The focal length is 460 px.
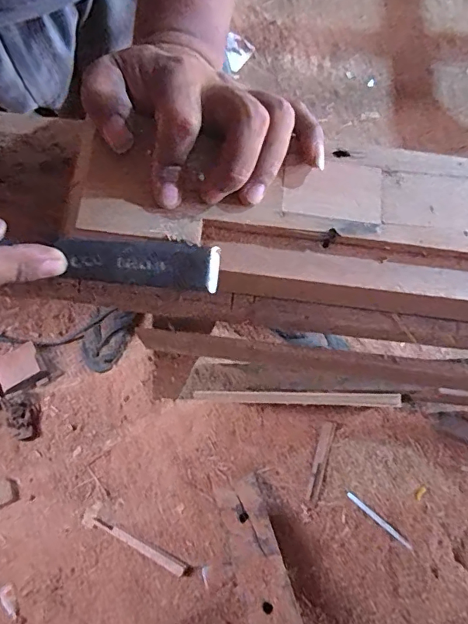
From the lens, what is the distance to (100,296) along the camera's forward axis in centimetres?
30.8

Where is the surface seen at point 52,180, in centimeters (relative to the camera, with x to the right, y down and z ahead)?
(-12.5, -9.0, 31.7)

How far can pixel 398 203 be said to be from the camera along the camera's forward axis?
11.32 inches

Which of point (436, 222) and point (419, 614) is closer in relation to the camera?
point (436, 222)

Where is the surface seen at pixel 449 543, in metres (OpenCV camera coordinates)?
(0.333, 0.359, 0.730)

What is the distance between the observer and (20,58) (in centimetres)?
44.0

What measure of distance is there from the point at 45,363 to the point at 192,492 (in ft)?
1.674

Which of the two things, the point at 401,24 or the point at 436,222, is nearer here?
the point at 436,222

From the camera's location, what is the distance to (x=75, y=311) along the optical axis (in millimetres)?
1142

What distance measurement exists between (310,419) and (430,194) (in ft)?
1.832

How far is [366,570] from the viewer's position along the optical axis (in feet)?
2.393

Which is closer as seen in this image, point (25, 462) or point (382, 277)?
point (382, 277)

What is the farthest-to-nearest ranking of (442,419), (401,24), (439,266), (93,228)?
(401,24) → (442,419) → (439,266) → (93,228)

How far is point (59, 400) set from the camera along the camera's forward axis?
1.041 m

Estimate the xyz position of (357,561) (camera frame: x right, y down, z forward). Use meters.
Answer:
(0.194, 0.391, 0.736)

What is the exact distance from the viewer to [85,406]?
1.015 metres

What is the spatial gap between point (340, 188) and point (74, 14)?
0.326 m

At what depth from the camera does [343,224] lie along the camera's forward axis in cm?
27.8

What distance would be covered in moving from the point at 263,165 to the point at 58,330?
99.5 cm

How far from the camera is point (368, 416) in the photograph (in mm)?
788

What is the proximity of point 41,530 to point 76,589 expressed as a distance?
0.481 feet

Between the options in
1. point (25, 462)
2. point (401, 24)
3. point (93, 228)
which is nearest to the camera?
point (93, 228)
